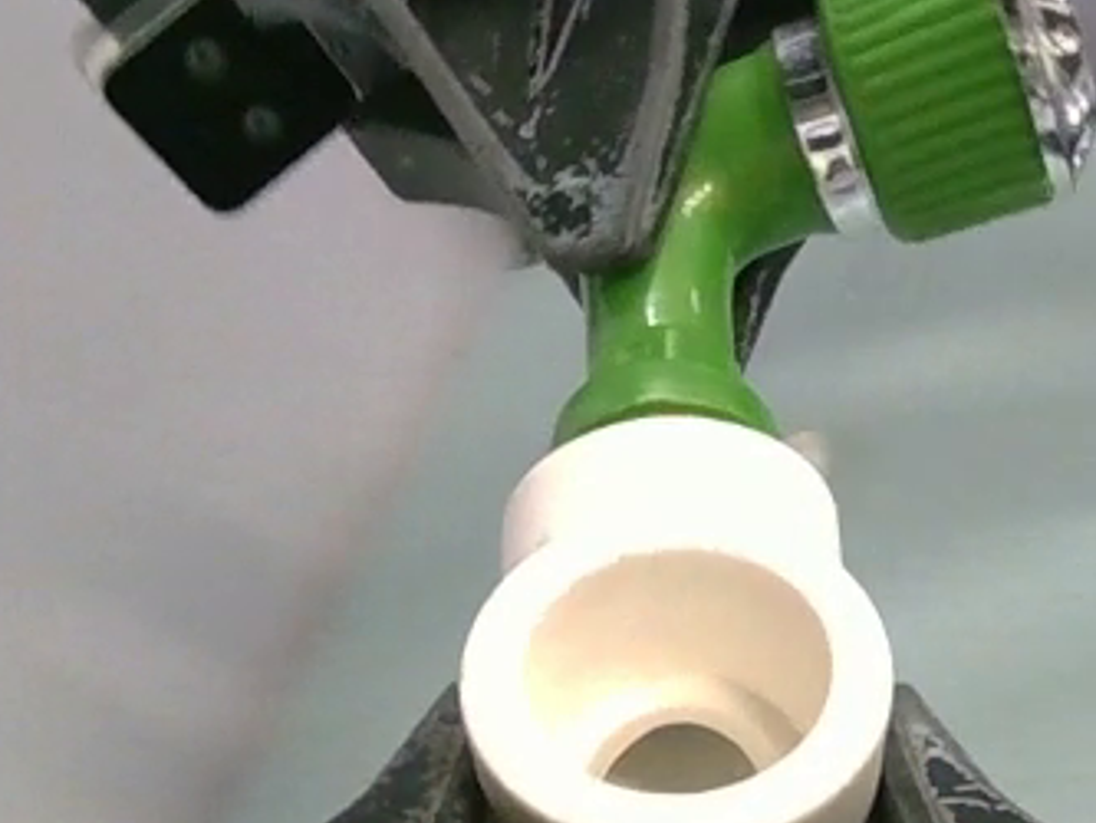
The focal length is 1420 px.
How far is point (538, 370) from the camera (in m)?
0.947
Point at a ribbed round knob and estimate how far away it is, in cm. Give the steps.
Position in the image: (952, 34)
Endpoints: (846, 116), (1080, 38)
Size in the image = √((1080 − 846)² + (116 − 38)²) = 247 px
Physical size ≈ 3.1 cm
Distance = focal length × physical size ÷ size in the image = 1420 × 3.1 ÷ 247 = 17.8 cm
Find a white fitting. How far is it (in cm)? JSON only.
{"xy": [679, 637], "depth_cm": 12.8}
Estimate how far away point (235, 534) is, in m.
0.867
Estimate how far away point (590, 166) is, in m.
0.180
